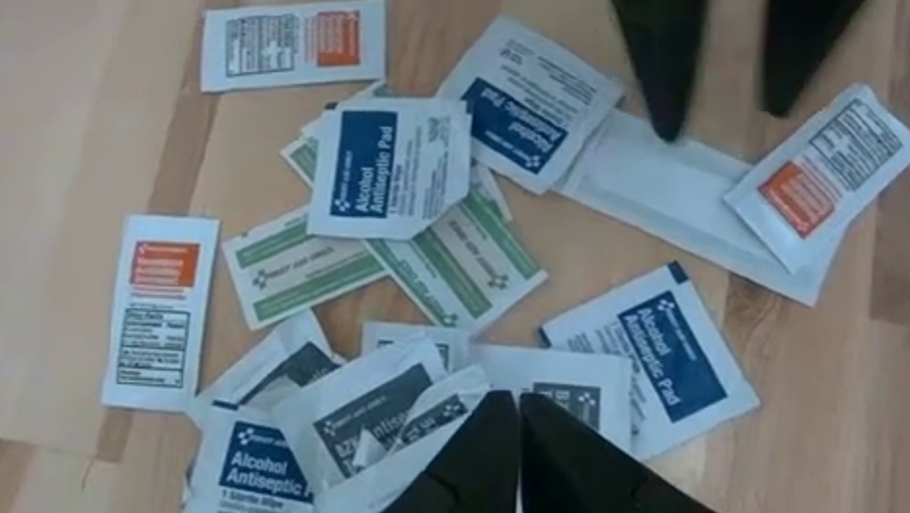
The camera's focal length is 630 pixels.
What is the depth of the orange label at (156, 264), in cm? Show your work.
Real span ≈ 2.1 cm
Edge pixels: (133, 263), (196, 266)
Span in pixels = √((196 − 133)² + (266 − 263)²) = 63 px
Depth = focal length × real span / span in pixels = 630 × 2.1 / 63 = 21.0 cm
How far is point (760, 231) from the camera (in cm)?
19.9
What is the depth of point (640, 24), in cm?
15.5
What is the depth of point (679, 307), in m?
0.196
